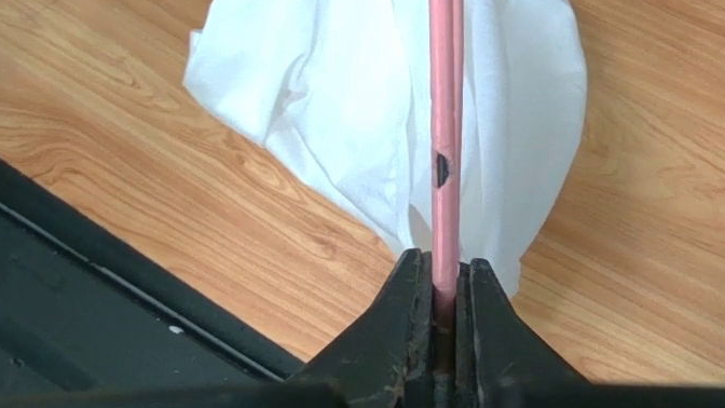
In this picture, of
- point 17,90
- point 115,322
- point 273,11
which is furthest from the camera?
point 17,90

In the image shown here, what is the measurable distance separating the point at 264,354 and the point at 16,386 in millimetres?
150

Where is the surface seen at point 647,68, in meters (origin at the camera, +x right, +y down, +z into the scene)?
(0.146, -0.069, 0.338)

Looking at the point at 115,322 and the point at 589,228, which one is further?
the point at 115,322

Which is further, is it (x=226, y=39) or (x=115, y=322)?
(x=115, y=322)

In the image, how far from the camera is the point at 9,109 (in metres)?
0.459

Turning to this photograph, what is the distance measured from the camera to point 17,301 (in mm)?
432

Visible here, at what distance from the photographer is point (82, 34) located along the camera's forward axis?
450 millimetres

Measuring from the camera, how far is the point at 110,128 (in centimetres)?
43.3

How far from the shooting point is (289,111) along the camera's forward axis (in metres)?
0.366

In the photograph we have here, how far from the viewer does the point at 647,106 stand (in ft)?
1.099

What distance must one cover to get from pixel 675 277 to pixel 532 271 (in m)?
0.069

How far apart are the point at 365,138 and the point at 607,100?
125 mm

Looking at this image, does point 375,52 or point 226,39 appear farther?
point 226,39

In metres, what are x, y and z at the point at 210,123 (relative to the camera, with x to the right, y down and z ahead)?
(-0.085, -0.046, 0.412)

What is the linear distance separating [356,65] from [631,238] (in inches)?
6.23

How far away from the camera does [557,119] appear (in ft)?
0.955

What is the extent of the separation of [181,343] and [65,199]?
11.8cm

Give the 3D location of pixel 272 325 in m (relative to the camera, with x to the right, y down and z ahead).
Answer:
(-0.046, 0.065, 0.382)

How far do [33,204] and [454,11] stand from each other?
388 mm

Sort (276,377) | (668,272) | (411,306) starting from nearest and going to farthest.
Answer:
(411,306) < (668,272) < (276,377)

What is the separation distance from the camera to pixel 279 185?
15.47 inches

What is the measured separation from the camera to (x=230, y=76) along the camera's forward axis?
37.0cm
